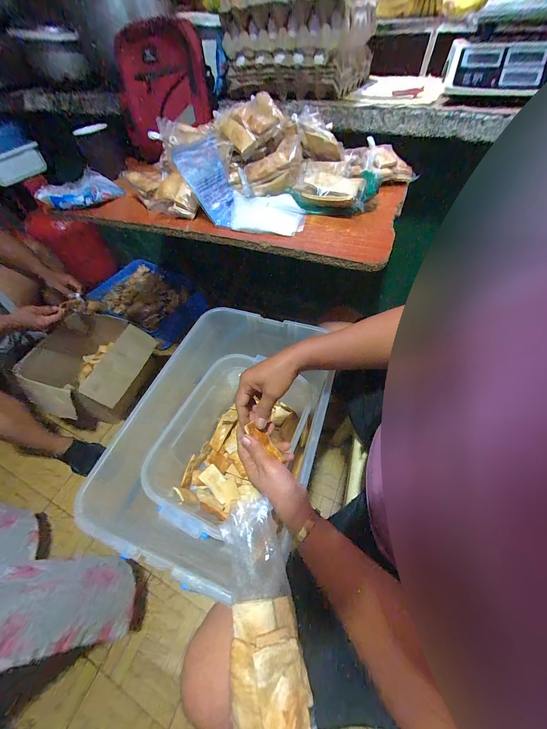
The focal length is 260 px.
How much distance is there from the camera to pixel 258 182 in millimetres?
472

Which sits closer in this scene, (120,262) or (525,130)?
(525,130)

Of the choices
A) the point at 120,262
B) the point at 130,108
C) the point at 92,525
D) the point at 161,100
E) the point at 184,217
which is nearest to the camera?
the point at 92,525

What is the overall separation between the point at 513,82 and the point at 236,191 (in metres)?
0.558

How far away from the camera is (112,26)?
2.470 feet

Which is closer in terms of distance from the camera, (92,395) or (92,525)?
(92,525)

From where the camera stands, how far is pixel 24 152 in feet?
3.385

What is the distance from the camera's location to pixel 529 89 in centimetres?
47.8

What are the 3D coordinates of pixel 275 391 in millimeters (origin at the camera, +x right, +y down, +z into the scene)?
(3, 39, 364)

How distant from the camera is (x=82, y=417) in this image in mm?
981

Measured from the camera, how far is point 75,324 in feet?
3.479

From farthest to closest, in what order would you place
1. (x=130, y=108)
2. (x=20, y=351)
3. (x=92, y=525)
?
(x=20, y=351)
(x=130, y=108)
(x=92, y=525)

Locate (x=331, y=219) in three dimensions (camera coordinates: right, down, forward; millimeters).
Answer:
(108, -269, 476)

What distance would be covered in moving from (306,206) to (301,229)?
0.064 meters

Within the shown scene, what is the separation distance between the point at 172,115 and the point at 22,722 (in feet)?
4.943

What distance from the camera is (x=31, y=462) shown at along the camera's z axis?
36.96 inches

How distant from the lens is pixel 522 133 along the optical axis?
542 millimetres

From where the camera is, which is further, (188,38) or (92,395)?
(92,395)

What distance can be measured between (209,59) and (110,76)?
58.0cm

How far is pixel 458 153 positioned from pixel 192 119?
0.606 metres

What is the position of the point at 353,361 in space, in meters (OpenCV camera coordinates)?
(0.117, -0.004, 0.376)

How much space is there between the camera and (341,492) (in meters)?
0.857

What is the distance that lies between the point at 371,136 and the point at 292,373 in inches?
22.97
